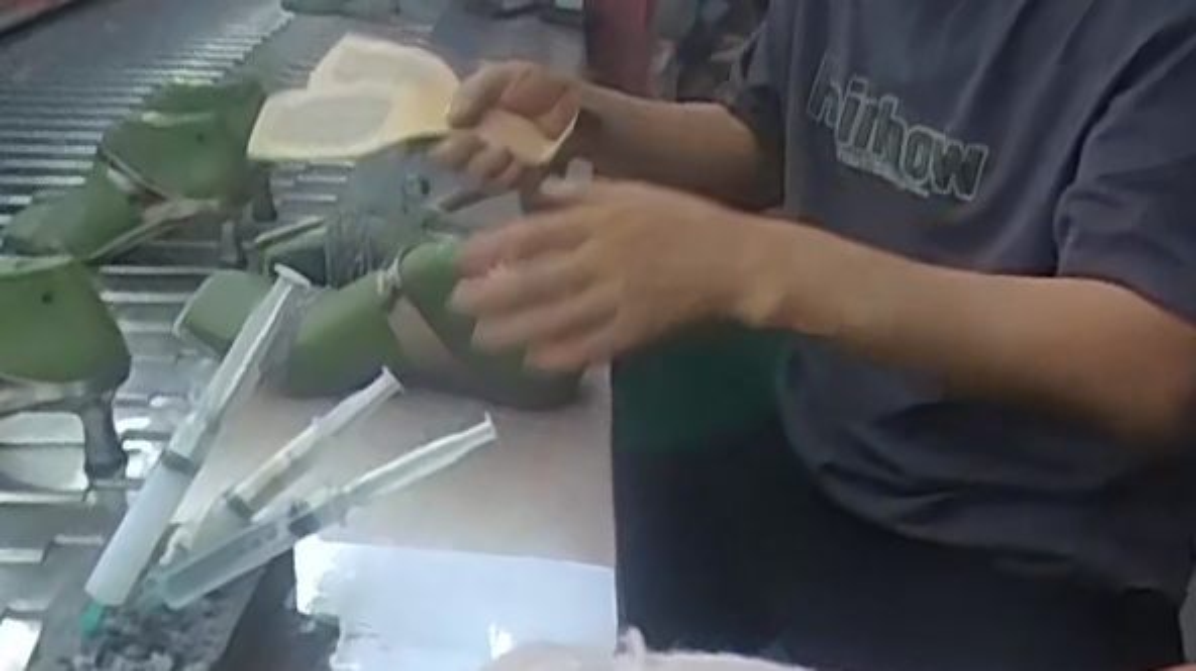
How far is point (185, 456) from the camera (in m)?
0.48
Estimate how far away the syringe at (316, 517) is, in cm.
52.7
